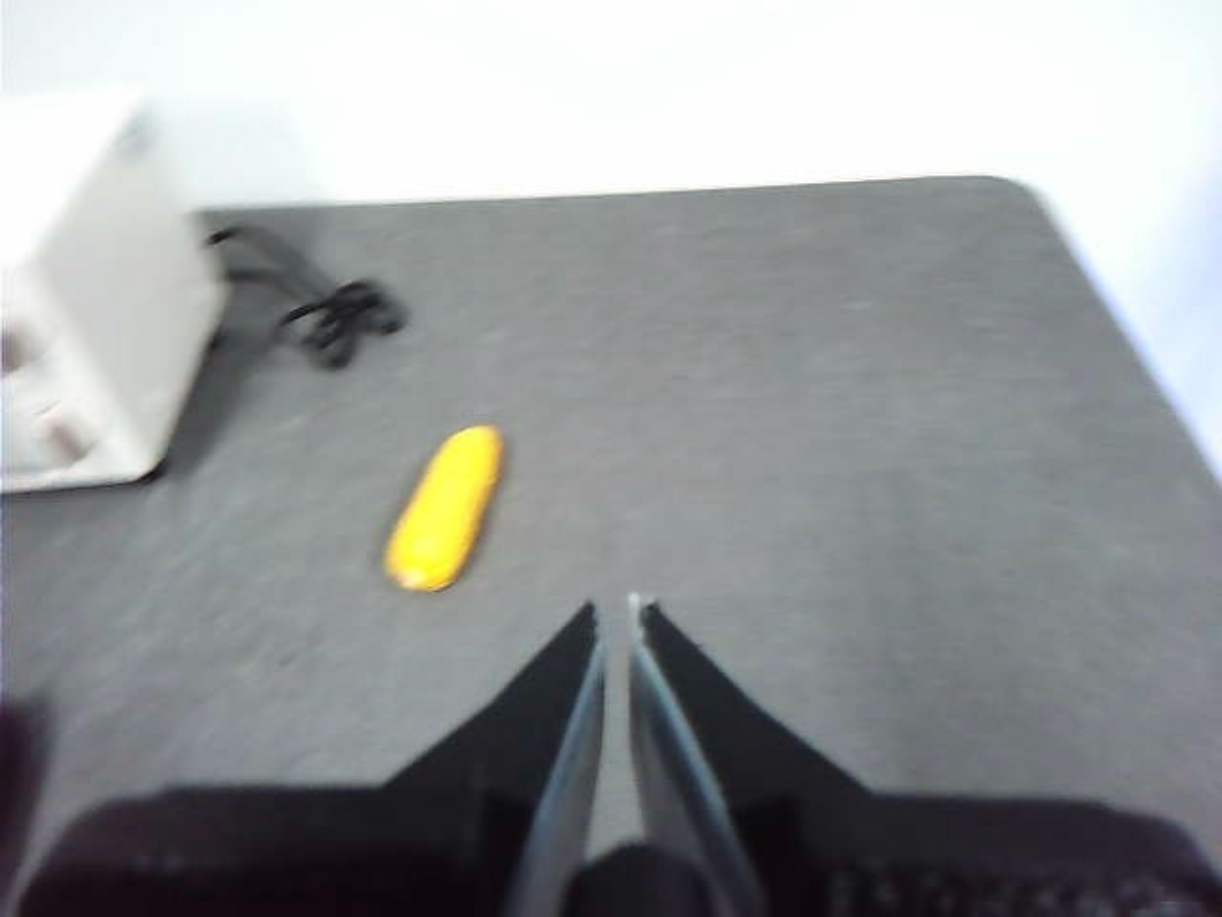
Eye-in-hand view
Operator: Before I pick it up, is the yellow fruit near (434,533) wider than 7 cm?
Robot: No
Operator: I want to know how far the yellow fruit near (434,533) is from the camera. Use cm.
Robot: 53.7 cm
